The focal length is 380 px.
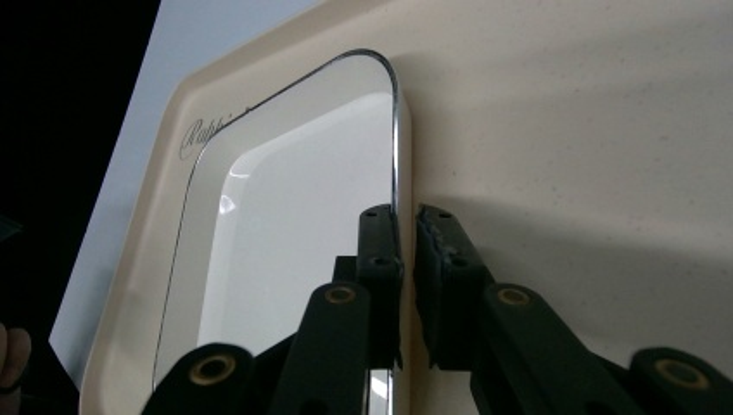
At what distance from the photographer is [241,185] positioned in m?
0.210

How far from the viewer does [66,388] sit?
1.154ft

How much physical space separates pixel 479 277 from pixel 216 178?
184 millimetres

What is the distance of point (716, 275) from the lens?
7.5 centimetres

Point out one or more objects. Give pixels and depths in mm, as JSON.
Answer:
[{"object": "dish", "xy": [294, 215], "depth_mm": 171}]

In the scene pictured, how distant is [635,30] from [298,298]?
0.141m

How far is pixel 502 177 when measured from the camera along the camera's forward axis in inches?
4.35

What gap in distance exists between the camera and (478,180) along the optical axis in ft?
0.379

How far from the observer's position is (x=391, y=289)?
72 millimetres

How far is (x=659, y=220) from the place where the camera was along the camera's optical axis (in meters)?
0.083

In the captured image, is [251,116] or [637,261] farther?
[251,116]

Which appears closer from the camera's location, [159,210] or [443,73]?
[443,73]

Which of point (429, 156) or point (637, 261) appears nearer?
point (637, 261)

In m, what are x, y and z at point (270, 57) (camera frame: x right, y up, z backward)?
(-0.058, 0.091, -0.228)

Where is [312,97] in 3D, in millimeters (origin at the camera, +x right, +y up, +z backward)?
(-24, 50, -170)

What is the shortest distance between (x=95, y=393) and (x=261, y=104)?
0.262 m

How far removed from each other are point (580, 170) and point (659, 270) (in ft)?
0.096

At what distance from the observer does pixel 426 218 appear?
91mm
